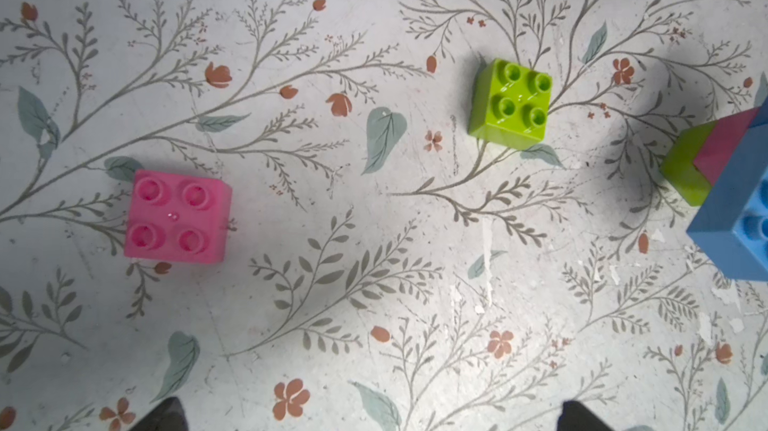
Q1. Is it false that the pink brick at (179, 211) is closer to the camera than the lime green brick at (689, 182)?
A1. no

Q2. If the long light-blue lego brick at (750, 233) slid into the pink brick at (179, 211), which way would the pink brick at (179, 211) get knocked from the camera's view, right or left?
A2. left

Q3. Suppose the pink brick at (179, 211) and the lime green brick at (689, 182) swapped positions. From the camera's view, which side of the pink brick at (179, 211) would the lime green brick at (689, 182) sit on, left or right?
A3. left

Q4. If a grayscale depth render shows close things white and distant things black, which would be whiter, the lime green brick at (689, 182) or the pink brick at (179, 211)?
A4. the pink brick

